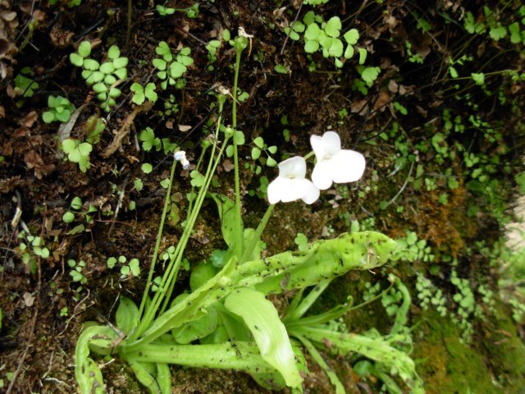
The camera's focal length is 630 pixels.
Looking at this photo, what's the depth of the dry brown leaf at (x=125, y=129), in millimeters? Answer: 280 mm.
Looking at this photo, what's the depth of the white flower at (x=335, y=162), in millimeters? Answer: 250 mm.
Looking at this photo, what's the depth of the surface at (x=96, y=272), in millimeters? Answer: 284 mm.
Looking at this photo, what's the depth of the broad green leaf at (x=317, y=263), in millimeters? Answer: 275 mm.
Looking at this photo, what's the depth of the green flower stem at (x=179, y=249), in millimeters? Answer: 287 mm.
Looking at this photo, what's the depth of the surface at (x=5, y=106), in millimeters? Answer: 263 mm.
